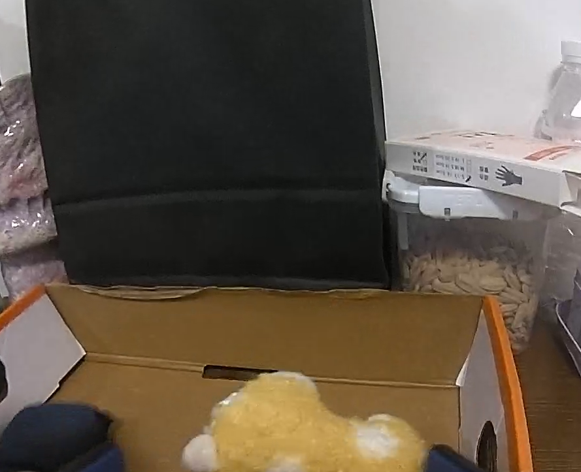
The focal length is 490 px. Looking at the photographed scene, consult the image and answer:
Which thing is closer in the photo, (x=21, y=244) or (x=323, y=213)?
(x=323, y=213)

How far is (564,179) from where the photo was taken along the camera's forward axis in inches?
8.91

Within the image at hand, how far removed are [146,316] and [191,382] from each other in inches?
2.26

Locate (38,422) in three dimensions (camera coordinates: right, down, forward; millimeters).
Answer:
(-154, 108, 250)

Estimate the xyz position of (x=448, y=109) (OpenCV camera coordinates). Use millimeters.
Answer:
(126, -106, 370)

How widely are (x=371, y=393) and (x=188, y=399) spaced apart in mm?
122

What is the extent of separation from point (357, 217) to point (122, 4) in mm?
211

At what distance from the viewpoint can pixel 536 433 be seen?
24.2 centimetres

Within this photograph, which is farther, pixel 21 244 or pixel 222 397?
pixel 21 244

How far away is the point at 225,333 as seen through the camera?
31.8 cm

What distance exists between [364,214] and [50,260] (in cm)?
27.7

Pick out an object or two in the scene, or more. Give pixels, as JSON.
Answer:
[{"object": "yellow-and-white plush toy", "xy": [320, 463]}]

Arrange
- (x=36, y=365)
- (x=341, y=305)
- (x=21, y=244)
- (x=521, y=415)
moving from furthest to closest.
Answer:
(x=21, y=244), (x=36, y=365), (x=341, y=305), (x=521, y=415)

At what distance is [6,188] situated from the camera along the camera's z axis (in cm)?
34.7

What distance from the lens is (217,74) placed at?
28.8 cm

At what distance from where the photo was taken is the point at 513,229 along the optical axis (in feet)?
0.94

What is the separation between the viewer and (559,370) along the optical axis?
29.4 centimetres

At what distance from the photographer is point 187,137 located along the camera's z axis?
0.31 m
